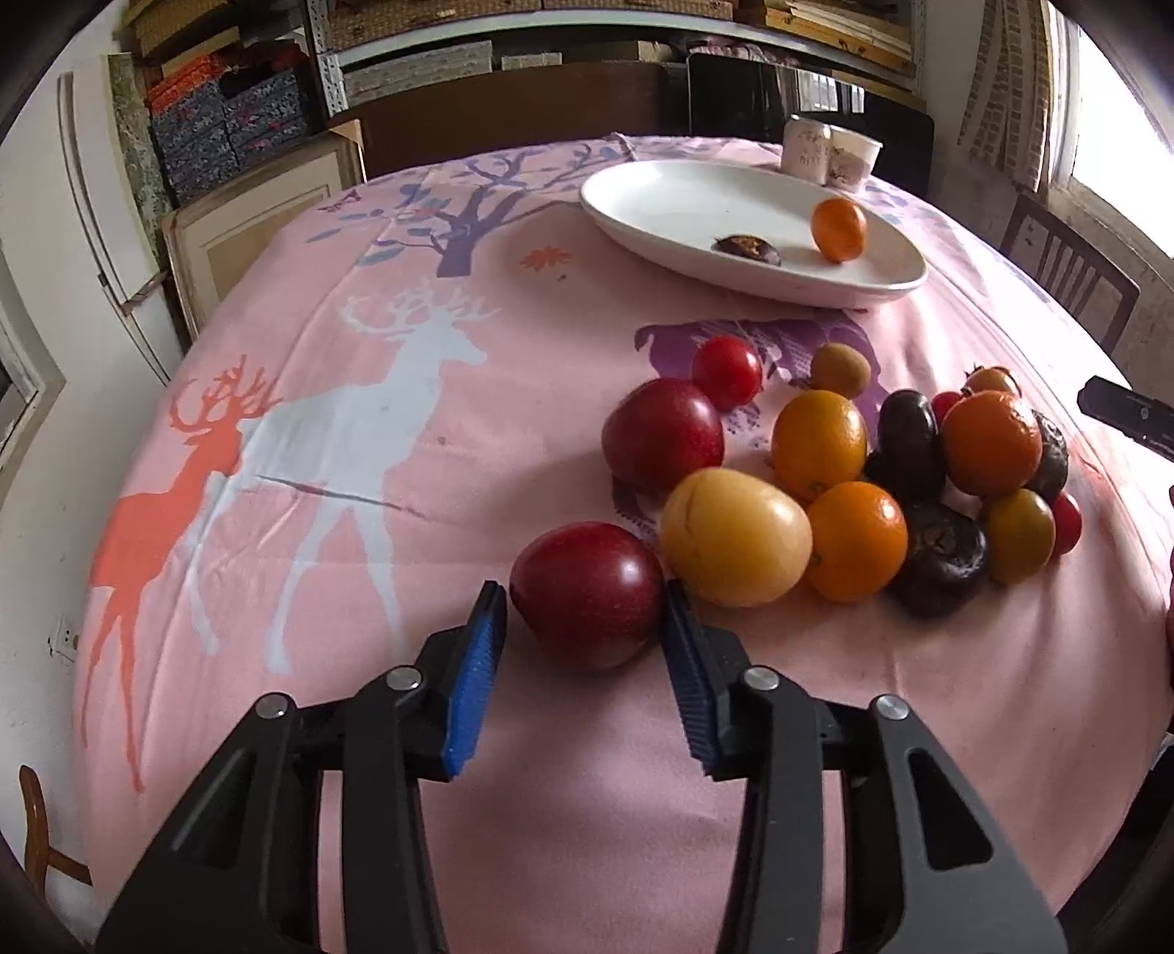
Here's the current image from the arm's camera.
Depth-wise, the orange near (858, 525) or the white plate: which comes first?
The orange.

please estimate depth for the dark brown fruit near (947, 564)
10.8cm.

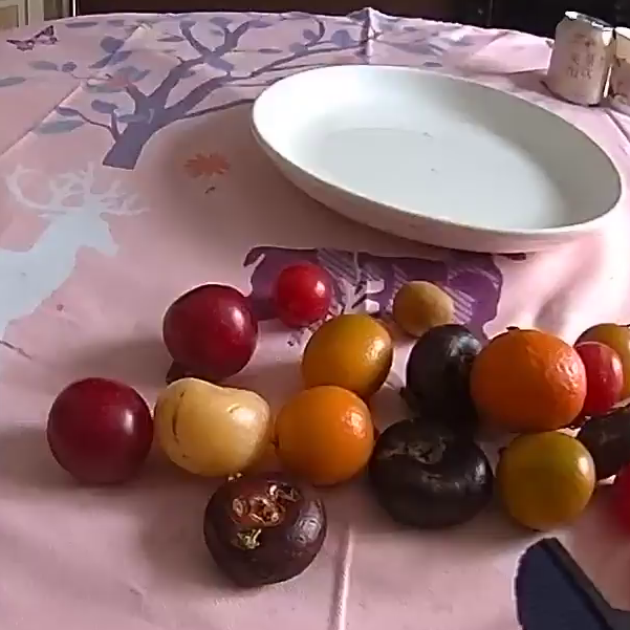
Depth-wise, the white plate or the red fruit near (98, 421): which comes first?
The red fruit.

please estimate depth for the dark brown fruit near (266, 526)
20.3cm.

